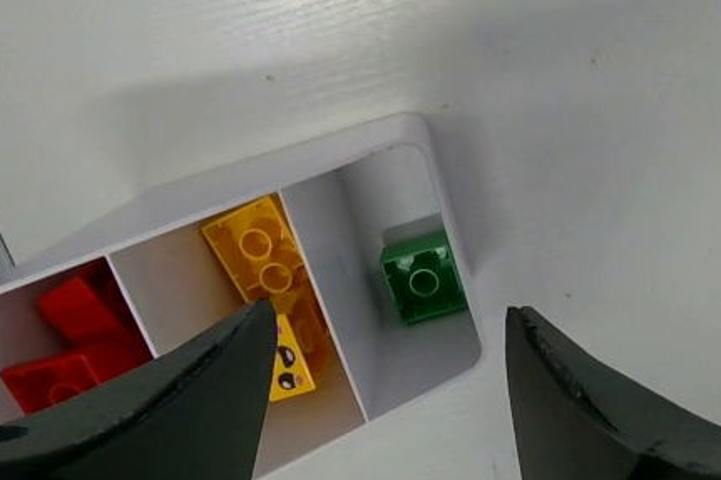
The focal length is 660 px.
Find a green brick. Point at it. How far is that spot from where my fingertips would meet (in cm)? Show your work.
Where the fingertips would meet: pixel (388, 316), depth ≈ 14.9 cm
Green brick: pixel (419, 266), depth ≈ 29.0 cm
Ahead = object depth − fingertip depth = 29.0 − 14.9 = 14.1 cm
Right of the fingertips ≈ 0.8 cm
Down from the fingertips ≈ -0.5 cm
Total distance = √(ahead² + right² + down²) = √(14.1² + 0.8² + (-0.5)²) = 14.1 cm
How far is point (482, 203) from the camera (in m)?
0.30
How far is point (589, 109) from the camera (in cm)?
28.9
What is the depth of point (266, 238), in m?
0.26
